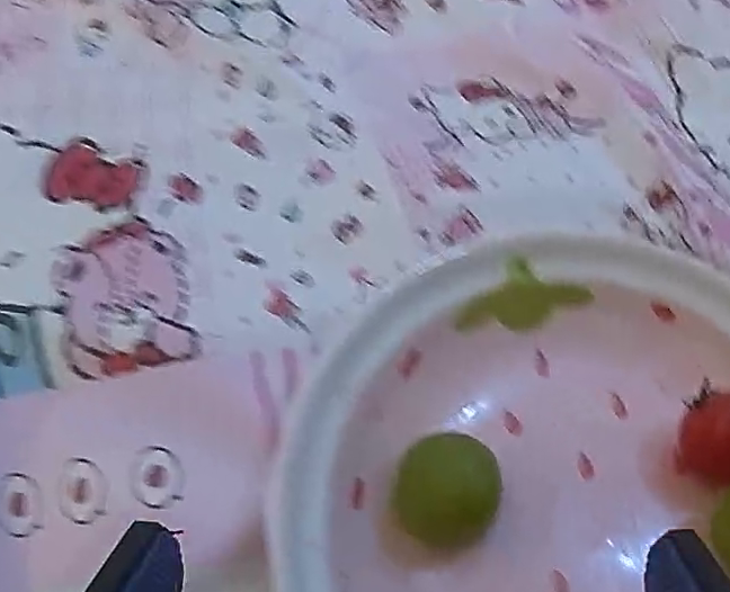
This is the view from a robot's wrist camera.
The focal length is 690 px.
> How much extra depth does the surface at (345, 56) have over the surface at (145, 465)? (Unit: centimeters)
About 11.8 cm.
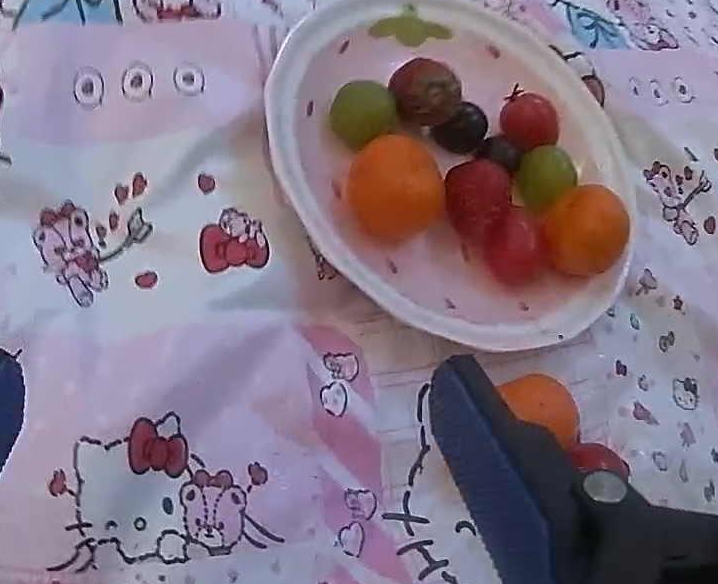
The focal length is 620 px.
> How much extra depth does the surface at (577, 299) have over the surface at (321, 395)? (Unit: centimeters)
About 4.5 cm.
